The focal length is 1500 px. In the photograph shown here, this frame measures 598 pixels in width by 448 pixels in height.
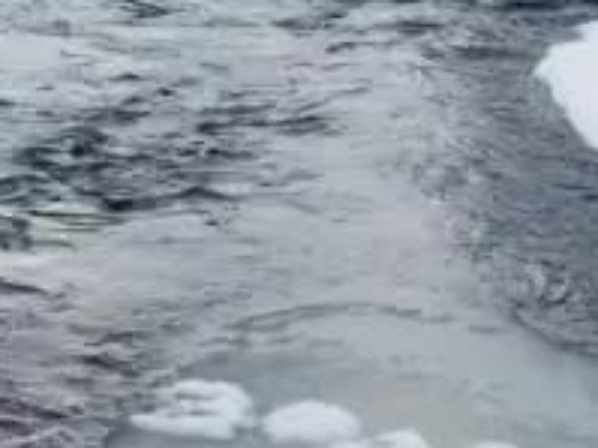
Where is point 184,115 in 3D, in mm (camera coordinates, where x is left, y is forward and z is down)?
(720, 9750, -684)

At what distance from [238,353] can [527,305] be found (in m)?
1.38

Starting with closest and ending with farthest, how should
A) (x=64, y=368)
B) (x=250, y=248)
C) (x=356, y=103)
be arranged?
(x=64, y=368) < (x=250, y=248) < (x=356, y=103)

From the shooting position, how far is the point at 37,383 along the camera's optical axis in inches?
241

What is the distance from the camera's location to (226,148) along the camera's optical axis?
9102 millimetres

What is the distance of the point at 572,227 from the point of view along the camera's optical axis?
7.73 m

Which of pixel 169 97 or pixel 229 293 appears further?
pixel 169 97

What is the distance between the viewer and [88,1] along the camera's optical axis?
13.0 m

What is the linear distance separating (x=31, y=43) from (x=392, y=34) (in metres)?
2.71

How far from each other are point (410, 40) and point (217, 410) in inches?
242

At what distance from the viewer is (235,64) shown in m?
10.9

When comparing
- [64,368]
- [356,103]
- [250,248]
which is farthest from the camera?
[356,103]

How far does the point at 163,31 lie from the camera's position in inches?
470

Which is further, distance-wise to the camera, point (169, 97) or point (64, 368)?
point (169, 97)

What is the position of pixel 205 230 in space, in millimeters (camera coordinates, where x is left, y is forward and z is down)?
(475, 7807, 34)

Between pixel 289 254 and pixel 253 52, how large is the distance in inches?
158

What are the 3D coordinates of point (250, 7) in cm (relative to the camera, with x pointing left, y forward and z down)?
(38, 1263, -177)

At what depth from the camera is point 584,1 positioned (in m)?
12.4

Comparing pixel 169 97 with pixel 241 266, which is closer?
pixel 241 266

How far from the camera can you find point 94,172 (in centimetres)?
874

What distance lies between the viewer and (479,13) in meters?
12.2

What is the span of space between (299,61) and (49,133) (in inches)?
88.4

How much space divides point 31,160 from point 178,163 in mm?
855
